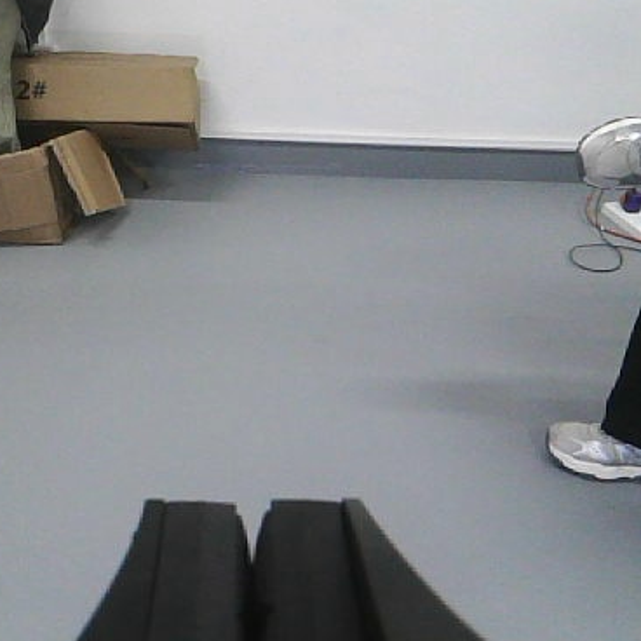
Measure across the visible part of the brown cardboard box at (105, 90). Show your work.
Real size ≈ 23.8 cm
Edge pixels: (104, 143), (107, 54)
Size in the image = √((107 − 104)² + (143 − 54)²) = 89 px
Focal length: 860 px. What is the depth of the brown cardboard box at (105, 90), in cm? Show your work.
Depth = focal length × real size / size in the image = 860 × 23.8 / 89 = 230.0 cm
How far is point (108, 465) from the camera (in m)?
1.51
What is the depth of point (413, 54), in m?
2.49
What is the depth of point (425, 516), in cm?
142.2
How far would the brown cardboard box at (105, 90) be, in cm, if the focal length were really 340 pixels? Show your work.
Depth = focal length × real size / size in the image = 340 × 23.8 / 89 = 90.9 cm
